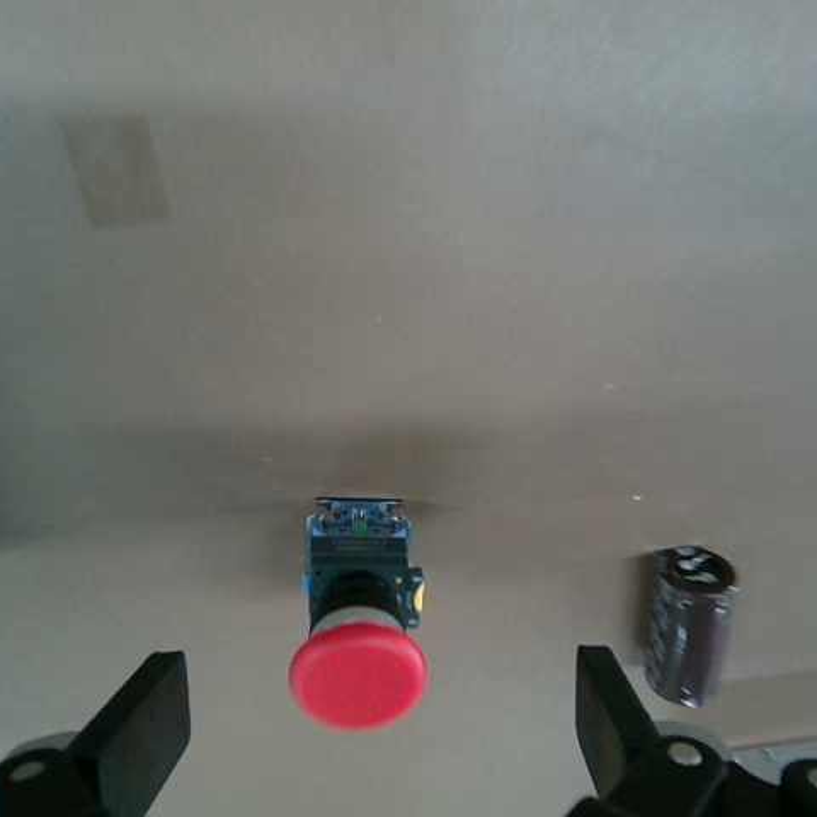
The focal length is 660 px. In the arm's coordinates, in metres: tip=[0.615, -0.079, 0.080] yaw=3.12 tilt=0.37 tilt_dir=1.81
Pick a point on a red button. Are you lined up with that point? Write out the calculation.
Red button: at (358, 673)
Where the gripper would land: (374, 478)
Error right in the image ≈ -0.008 m
Error up in the image ≈ -0.020 m
Image right, in the arm's axes = (cos(yaw), sin(yaw)) = (cos(3.12), sin(3.12)) = (-1.000, 0.022)
Image up, in the arm's axes = (-sin(yaw), cos(yaw)) = (-0.022, -1.000)
Move = error right × image right + error up × image up = -0.008 × (-1.000, 0.022) + (-0.020) × (-0.022, -1.000) = (0.008, 0.020) m
Target = tip + move = (0.615, -0.079) + (0.008, 0.020) = (0.623, -0.059) m
Length of the move = √(0.008² + 0.020²) = 0.022 m
Lined up (within 0.02 m)? 0.022 ≥ 0.02, so no
